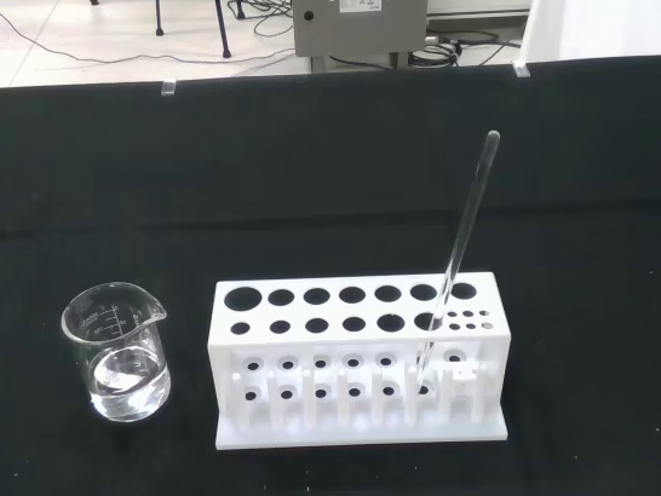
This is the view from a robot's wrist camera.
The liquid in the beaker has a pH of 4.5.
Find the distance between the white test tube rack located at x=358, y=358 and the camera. The white test tube rack located at x=358, y=358 sits about 56.5 centimetres away.
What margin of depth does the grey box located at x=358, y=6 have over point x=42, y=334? Roughly 171.6 centimetres.
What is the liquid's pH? The liquid's pH is 4.5.
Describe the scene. A white rack with rows of round holes stands on a black surface, with a clear glass rod leaning in it. To its left is a glass beaker partly filled with clear liquid. Behind the black surface are a grey box and some cables on a light floor.
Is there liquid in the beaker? Yes, the beaker holds some clear liquid.
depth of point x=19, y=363 Estimated at 66.4 centimetres.
